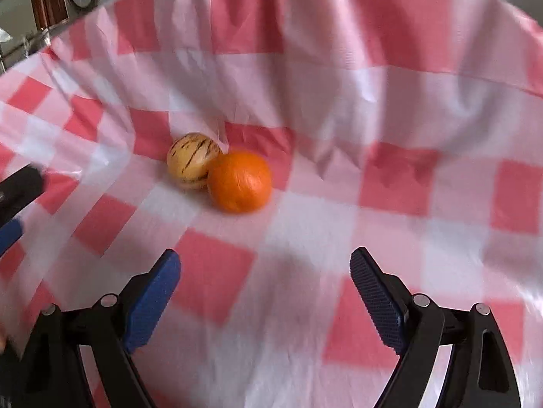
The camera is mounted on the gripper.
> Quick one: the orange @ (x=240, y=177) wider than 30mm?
yes
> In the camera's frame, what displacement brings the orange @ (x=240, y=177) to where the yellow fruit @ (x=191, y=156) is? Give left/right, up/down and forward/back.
left by 39mm / up by 17mm / forward by 20mm
